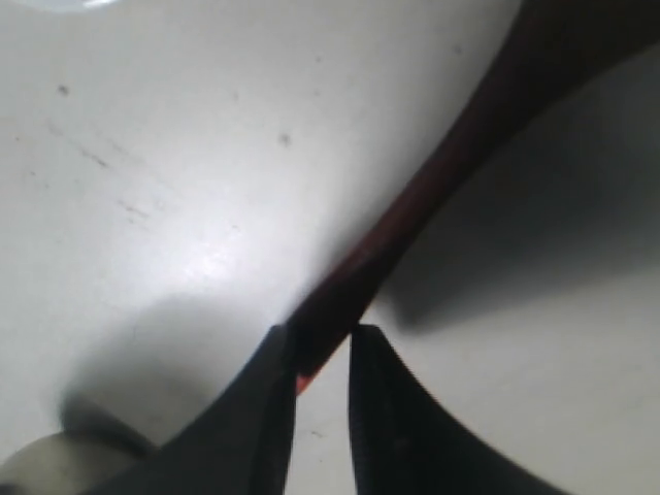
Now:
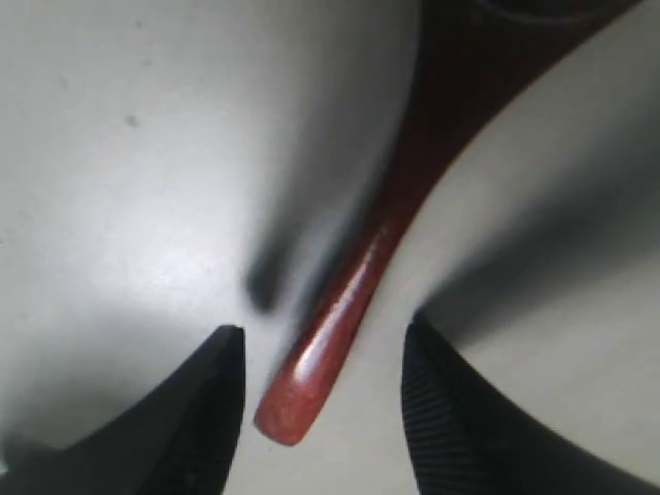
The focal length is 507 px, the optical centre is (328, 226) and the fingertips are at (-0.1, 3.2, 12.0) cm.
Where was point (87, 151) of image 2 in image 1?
[234, 158]
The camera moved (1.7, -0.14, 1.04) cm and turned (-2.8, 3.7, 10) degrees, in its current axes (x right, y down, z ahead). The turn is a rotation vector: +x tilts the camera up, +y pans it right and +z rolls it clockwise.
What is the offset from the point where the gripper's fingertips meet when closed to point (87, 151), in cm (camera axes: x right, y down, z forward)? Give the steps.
In image 1: (234, 158)
Lens distortion: small
With the camera's turn undone = (234, 158) rotated by (2.8, -3.7, -10) degrees = (186, 152)
Parallax in x = 186 − 87 = 99 px
Pixels from centre = 186 − 328 = -142 px
Depth = (focal length × move right − pixels from centre × move ahead) / parallax = (507 × 1.7 − (-142) × 1.04) / 99 = (861.9 − (-147.68)) / 99 = 1009.58 / 99 = 10.2 cm
Right of the camera = (x − centre x) × depth / focal length = (87 − 328) × 10.2 / 507 = -4.8 cm
Down from the camera = (y − centre y) × depth / focal length = (151 − 226) × 10.2 / 507 = -1.5 cm
From the fingertips = (right, down, depth) − fingertips = (-4.8, -1.5, 10.2) − (-0.1, 3.2, 12.0) = (-4.7, -4.7, -1.8) cm
Between the fingers? no
